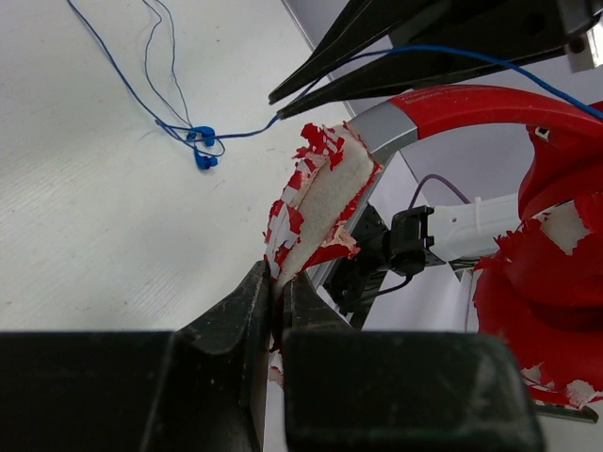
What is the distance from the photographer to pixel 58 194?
0.327 metres

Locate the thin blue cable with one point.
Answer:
(132, 94)

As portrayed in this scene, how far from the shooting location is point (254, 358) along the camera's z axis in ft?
0.269

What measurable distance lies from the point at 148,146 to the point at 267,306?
34.3cm

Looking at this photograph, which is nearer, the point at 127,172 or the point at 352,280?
the point at 127,172

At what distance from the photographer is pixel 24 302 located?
0.294m

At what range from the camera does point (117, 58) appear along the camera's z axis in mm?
392

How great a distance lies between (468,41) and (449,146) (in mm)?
644

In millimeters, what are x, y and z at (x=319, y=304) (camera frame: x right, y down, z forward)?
(7, 20, 98)

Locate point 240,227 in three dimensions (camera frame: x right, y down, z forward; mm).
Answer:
(-67, -3, 461)

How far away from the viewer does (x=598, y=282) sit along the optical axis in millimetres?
137

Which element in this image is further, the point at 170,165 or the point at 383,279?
the point at 383,279

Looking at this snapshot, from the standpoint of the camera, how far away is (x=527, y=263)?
14.8cm

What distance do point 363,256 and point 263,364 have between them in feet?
1.642

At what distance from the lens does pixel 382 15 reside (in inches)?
6.01

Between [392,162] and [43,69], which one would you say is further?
[392,162]

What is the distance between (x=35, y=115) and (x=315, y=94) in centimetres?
28.5

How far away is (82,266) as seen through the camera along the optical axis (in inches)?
12.96
